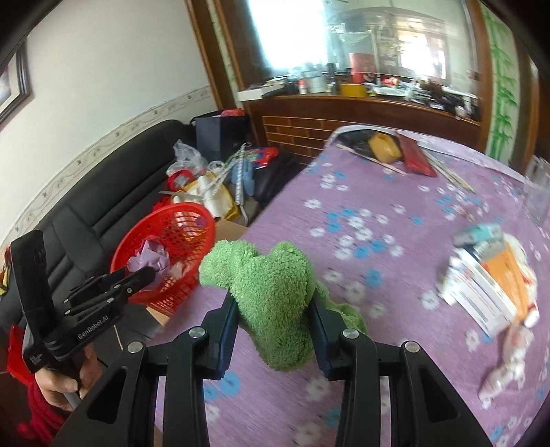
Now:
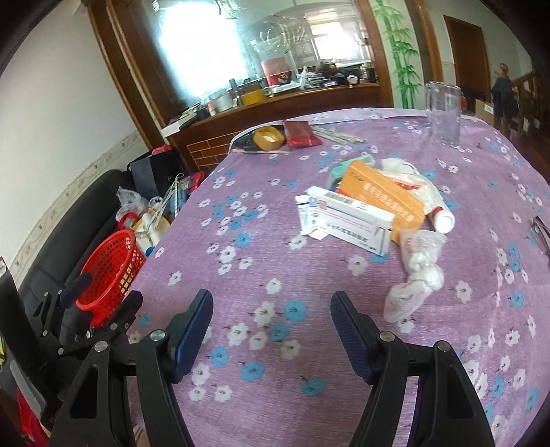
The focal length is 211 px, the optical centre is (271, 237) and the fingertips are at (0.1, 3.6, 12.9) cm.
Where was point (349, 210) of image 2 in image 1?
[490, 292]
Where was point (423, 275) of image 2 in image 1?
[515, 367]
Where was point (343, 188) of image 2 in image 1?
[489, 265]
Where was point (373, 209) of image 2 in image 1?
[506, 299]
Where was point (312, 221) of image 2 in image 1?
[450, 285]
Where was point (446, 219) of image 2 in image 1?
[534, 318]
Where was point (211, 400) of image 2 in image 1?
out of view
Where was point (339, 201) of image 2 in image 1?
[485, 279]
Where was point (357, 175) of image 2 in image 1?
[507, 262]
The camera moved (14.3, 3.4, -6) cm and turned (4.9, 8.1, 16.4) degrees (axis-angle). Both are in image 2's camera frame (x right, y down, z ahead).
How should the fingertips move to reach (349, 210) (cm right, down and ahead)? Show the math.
In image 1: (490, 292)
Lens distortion: too large to triangulate
Estimated depth ≈ 21.8 cm
Right of the camera ≈ 8.5 cm
Down from the camera ≈ -2.9 cm
Offset = (right, down, depth) − fingertips = (8.5, -2.9, 21.8) − (0.1, 3.6, 12.9) = (8.4, -6.5, 8.9) cm
Would closing now pinch that exact spot? no
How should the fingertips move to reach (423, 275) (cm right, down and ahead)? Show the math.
In image 1: (515, 367)
Lens distortion: too large to triangulate
Estimated depth ≈ 15.1 cm
Right of the camera ≈ 13.6 cm
Down from the camera ≈ 3.4 cm
Offset = (right, down, depth) − fingertips = (13.6, 3.4, 15.1) − (0.1, 3.6, 12.9) = (13.5, -0.2, 2.2) cm
Would closing now pinch that exact spot? no
